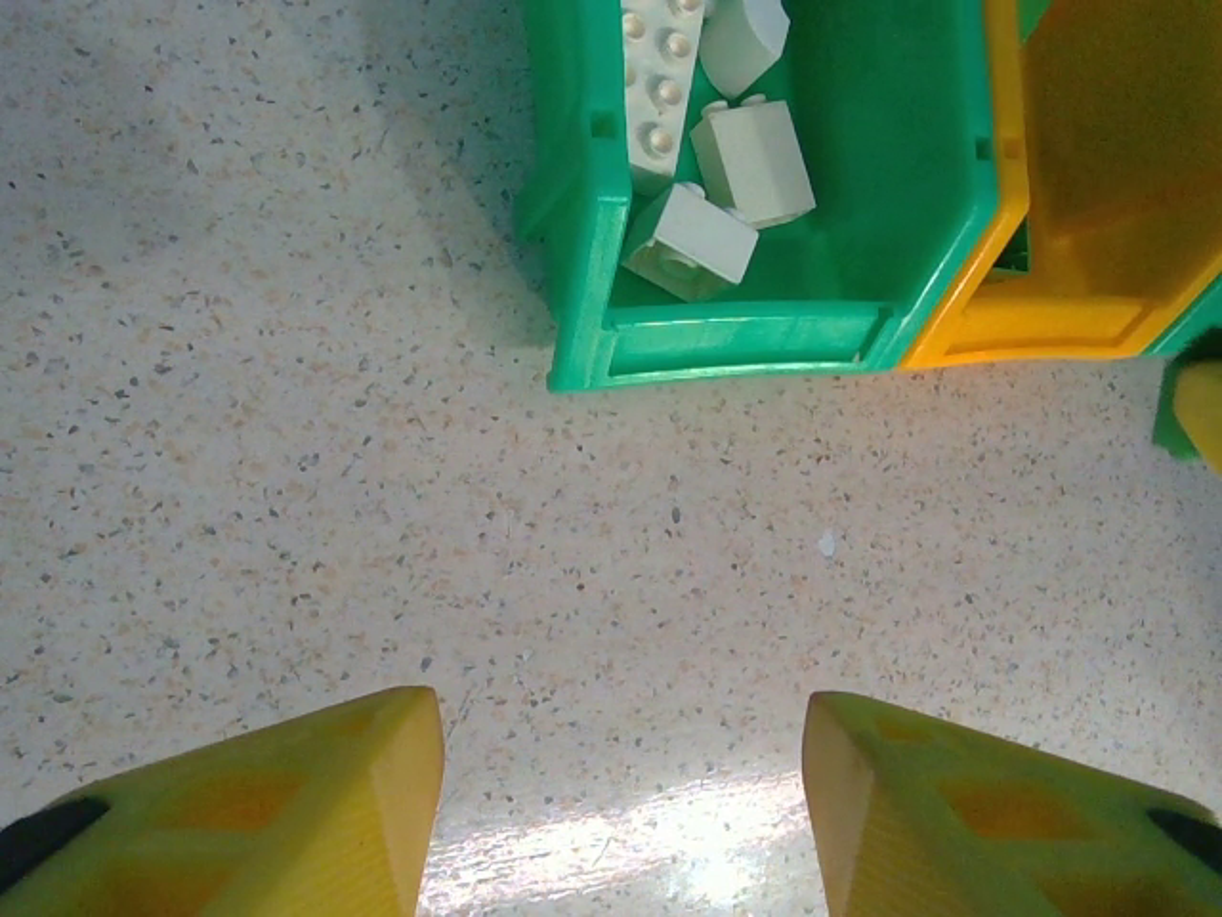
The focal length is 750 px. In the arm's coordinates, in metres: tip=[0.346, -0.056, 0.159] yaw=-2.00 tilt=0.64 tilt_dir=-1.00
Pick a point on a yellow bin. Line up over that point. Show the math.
Yellow bin: pixel (1121, 75)
Spot straight below the gripper: (447, 591)
Error right in the image ≈ 0.246 m
Error up in the image ≈ 0.192 m
Image right, in the arm's axes = (cos(yaw), sin(yaw)) = (cos(-2.00), sin(-2.00)) = (-0.416, -0.909)
Image up, in the arm's axes = (-sin(yaw), cos(yaw)) = (0.909, -0.416)
Move = error right × image right + error up × image up = 0.246 × (-0.416, -0.909) + 0.192 × (0.909, -0.416) = (0.072, -0.303) m
Goal = tip + move = (0.346, -0.056) + (0.072, -0.303) = (0.418, -0.359) m
Length of the move = √(0.072² + (-0.303)²) = 0.311 m
Already lined up (within 0.02 m)? 0.311 ≥ 0.02, so no
